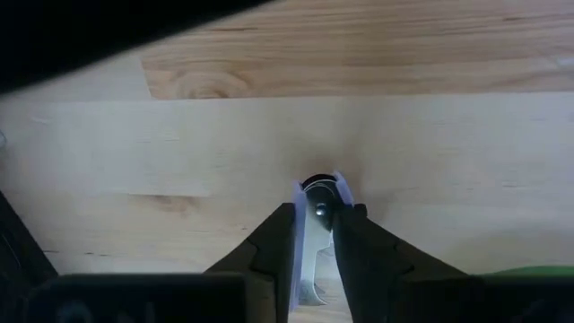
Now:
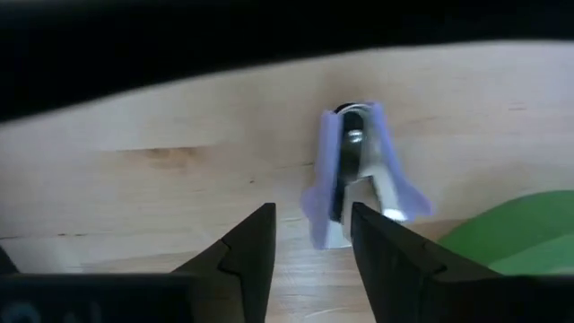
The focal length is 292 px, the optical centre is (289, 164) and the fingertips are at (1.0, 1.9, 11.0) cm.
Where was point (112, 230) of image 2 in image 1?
[128, 254]
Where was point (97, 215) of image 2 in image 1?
[115, 242]
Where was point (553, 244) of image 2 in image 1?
out of view
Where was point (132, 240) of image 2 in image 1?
[144, 264]
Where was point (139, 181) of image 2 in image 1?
[148, 219]
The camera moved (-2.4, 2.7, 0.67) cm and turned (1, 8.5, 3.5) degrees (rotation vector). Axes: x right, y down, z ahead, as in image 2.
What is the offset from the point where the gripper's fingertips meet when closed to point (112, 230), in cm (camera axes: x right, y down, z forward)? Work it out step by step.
Match in image 1: (128, 254)
Lens distortion: small
Without the rotation = (128, 254) rotated by (-1, -8.5, -3.5) degrees = (72, 281)
Parallax in y = 281 − 230 = 51 px
Pixels from centre = 281 − 164 = 117 px
Depth = (focal length × move down − pixels from centre × move ahead) / parallax = (292 × 2.7 − 117 × 0.67) / 51 = (788.4 − 78.39) / 51 = 710.01 / 51 = 13.9 cm
Right of the camera = (x − centre x) × depth / focal length = (112 − 289) × 13.9 / 292 = -8.4 cm
Down from the camera = (y − centre y) × depth / focal length = (230 − 164) × 13.9 / 292 = 3.1 cm
Offset = (right, down, depth) − fingertips = (-8.4, 3.1, 13.9) − (1.0, 1.9, 11.0) = (-9.4, 1.2, 2.9) cm
Between the fingers? no
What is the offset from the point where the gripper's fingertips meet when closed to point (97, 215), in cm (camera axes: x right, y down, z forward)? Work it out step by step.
Match in image 1: (115, 242)
Lens distortion: small
Without the rotation = (115, 242) rotated by (-1, -8.5, -3.5) degrees = (55, 269)
Parallax in y = 269 − 215 = 54 px
Pixels from centre = 269 − 164 = 105 px
Depth = (focal length × move down − pixels from centre × move ahead) / parallax = (292 × 2.7 − 105 × 0.67) / 54 = (788.4 − 70.35) / 54 = 718.05 / 54 = 13.3 cm
Right of the camera ≈ -8.9 cm
Down from the camera ≈ 2.4 cm
Offset = (right, down, depth) − fingertips = (-8.9, 2.4, 13.3) − (1.0, 1.9, 11.0) = (-9.9, 0.5, 2.3) cm
Between the fingers? no
